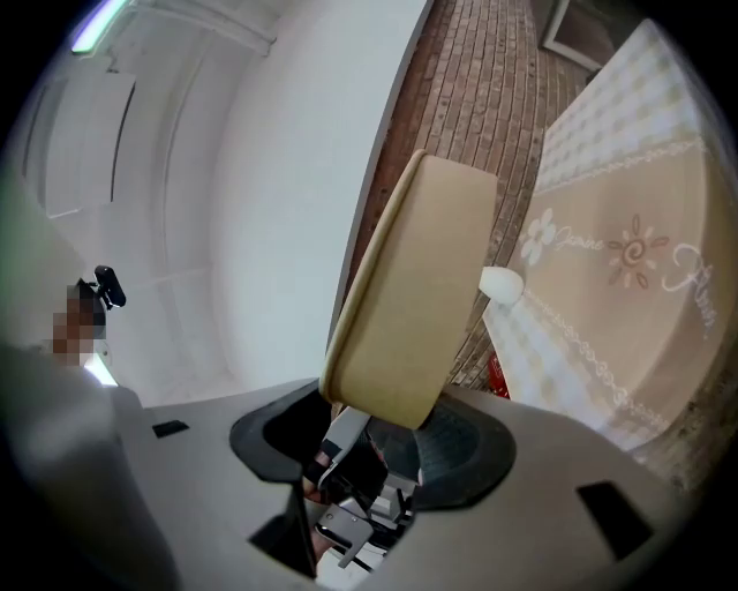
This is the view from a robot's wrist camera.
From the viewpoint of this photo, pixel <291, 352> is 127.3 cm away.
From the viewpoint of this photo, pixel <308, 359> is 120.8 cm away.
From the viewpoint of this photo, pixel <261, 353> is 149.9 cm away.
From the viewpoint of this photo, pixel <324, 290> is 96.5 cm away.
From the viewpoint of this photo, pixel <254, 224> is 106.3 cm away.
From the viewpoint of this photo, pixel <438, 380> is 6.5 cm away.
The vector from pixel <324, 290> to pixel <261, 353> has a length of 115.4 cm.
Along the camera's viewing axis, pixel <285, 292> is 110.4 cm out.
